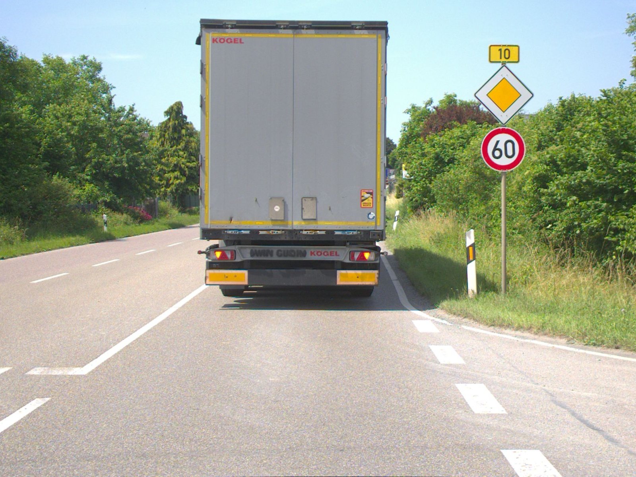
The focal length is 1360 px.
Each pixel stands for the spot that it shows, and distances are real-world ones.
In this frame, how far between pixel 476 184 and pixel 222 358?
2990 centimetres

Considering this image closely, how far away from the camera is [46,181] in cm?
4880

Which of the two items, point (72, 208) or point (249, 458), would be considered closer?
point (249, 458)

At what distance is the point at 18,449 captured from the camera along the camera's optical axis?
8407mm

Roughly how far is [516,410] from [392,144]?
334 inches

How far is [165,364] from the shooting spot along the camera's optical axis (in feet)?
41.6

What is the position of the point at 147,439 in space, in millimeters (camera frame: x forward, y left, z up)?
(8765, 1095, -1281)

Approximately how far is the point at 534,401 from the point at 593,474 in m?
2.79

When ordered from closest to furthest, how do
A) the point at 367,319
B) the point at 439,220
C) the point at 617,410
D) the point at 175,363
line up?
the point at 617,410
the point at 175,363
the point at 367,319
the point at 439,220

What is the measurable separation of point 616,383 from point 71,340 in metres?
6.12

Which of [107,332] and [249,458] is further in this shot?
[107,332]

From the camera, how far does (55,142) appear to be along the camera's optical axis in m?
55.2

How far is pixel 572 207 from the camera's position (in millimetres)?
27499

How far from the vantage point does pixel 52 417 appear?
31.4ft

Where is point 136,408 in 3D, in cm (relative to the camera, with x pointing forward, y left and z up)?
(1008, 134, -125)

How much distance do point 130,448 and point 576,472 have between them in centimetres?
274

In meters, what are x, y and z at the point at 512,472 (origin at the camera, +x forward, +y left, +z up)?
(7.75, -1.11, -1.32)

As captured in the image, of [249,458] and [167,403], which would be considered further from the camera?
[167,403]

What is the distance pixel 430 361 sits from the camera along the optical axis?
1305 centimetres

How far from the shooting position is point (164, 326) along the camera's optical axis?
16.2 m

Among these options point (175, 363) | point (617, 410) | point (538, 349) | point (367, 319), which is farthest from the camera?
point (367, 319)

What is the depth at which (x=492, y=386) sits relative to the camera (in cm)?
1124

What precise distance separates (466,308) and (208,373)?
6.39 m
